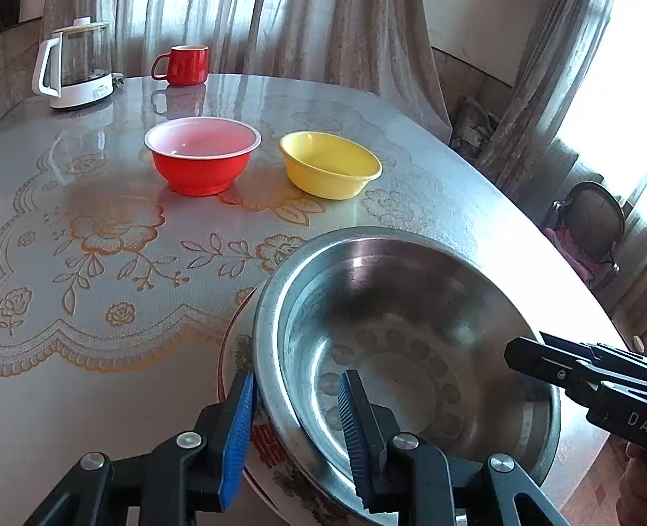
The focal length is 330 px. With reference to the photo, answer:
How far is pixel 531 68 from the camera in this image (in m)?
1.698

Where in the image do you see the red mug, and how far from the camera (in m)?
(186, 64), 0.538 m

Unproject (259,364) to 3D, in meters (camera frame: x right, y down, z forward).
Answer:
(-0.024, 0.038, 0.117)

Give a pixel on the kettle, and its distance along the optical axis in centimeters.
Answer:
(77, 64), 37.3 centimeters

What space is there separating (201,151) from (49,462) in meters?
0.326

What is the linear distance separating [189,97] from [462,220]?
1.673 ft

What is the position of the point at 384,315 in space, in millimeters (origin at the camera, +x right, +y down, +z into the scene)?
(41, 34, 212)

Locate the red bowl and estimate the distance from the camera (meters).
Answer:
(203, 160), 0.253 meters

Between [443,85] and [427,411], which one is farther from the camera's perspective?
[443,85]

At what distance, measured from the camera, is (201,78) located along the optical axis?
22.92 inches

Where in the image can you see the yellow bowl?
(330, 171)

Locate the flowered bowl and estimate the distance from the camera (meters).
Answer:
(277,474), 0.112 meters

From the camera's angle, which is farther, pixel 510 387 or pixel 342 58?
pixel 342 58

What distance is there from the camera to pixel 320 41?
1.497m

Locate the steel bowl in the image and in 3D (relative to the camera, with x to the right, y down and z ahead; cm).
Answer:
[405, 346], at (5.5, 5.4, 20.7)

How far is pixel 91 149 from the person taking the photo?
325mm

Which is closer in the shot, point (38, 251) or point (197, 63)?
point (38, 251)

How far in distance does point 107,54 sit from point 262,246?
1.748 metres

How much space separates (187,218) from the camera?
0.891ft

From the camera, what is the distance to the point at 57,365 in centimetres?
14.5

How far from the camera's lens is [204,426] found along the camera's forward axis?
7.9 cm

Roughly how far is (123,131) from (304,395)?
1.417ft

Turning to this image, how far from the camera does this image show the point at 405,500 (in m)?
0.057
